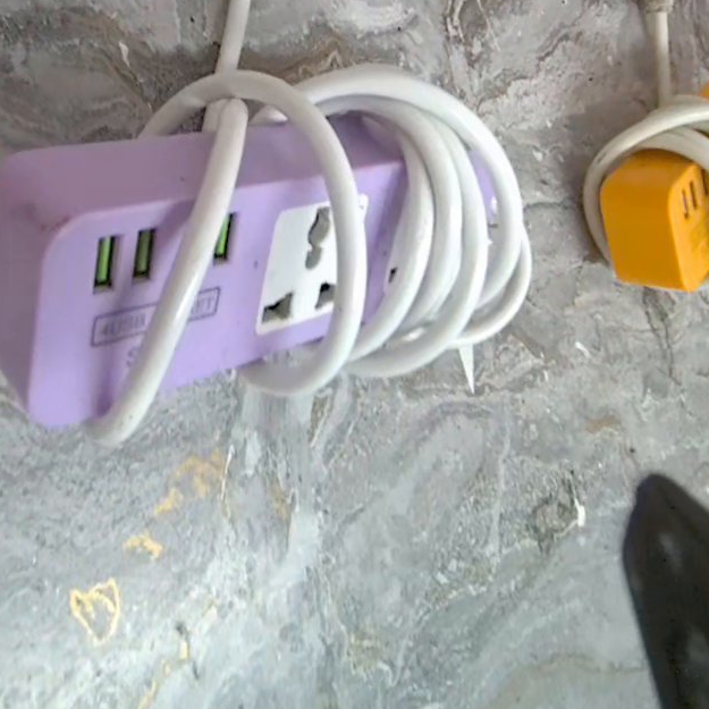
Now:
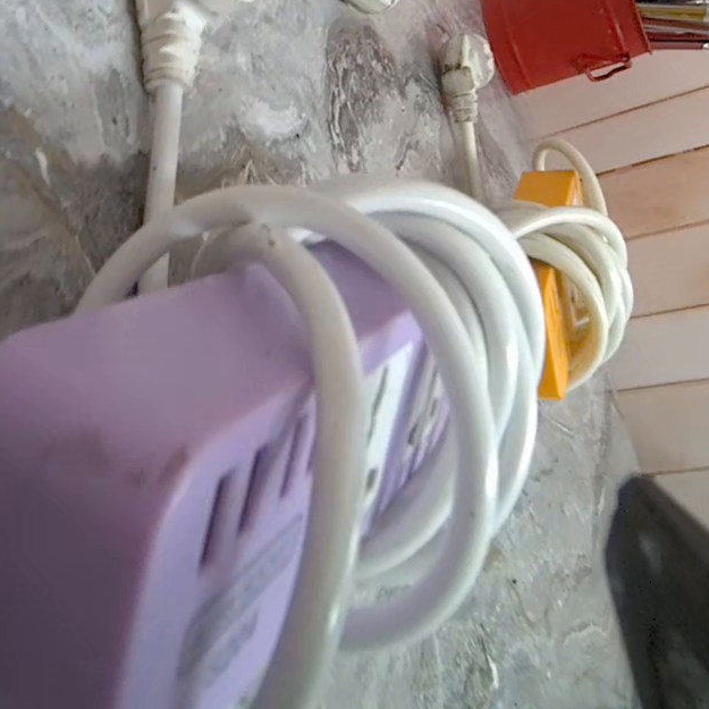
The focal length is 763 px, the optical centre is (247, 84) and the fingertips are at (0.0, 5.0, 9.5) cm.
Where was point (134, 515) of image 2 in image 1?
[38, 246]
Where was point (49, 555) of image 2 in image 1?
[9, 268]
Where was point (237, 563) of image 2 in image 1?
[139, 295]
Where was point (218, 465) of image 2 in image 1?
[98, 229]
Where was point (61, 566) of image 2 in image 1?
[13, 274]
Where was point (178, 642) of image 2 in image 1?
[87, 327]
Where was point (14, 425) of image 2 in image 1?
[5, 196]
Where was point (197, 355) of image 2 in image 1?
[122, 172]
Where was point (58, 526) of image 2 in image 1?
[15, 251]
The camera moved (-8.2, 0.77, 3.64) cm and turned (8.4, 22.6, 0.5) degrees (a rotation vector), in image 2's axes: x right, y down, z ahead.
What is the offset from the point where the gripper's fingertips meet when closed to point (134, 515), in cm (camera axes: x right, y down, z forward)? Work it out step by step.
In image 1: (38, 246)
Lens distortion: small
Without the rotation = (38, 246) rotated by (-8.4, -22.6, -0.5) degrees = (-368, 426)
Disparity in x = -368 - 134 = -502 px
Pixels from centre = -368 - 247 = -615 px
Depth = (focal length × move right - pixels from centre × move ahead) / disparity = (763 × (-8.2) - (-615) × 3.64) / (-502) = (-6256.6 - (-2238.6)) / (-502) = -4018 / (-502) = 8.0 cm
Right of the camera ≈ -1.2 cm
Down from the camera ≈ 4.2 cm
From the fingertips = (right, down, depth) - fingertips = (-1.2, 4.2, 8.0) - (0.0, 5.0, 9.5) = (-1.2, -0.8, -1.5) cm
If I closed now, would that point be between the fingertips? maybe
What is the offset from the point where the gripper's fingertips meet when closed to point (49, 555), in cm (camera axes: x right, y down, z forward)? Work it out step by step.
In image 1: (9, 268)
Lens distortion: small
Without the rotation = (9, 268) rotated by (-8.4, -22.6, -0.5) degrees = (-418, 462)
Disparity in x = -418 - 49 = -467 px
Pixels from centre = -418 - 247 = -665 px
Depth = (focal length × move right - pixels from centre × move ahead) / disparity = (763 × (-8.2) - (-665) × 3.64) / (-467) = (-6256.6 - (-2420.6)) / (-467) = -3836 / (-467) = 8.2 cm
Right of the camera ≈ -2.1 cm
Down from the camera ≈ 4.7 cm
From the fingertips = (right, down, depth) - fingertips = (-2.1, 4.7, 8.2) - (0.0, 5.0, 9.5) = (-2.1, -0.3, -1.3) cm
If I closed now, would that point be between the fingertips? maybe
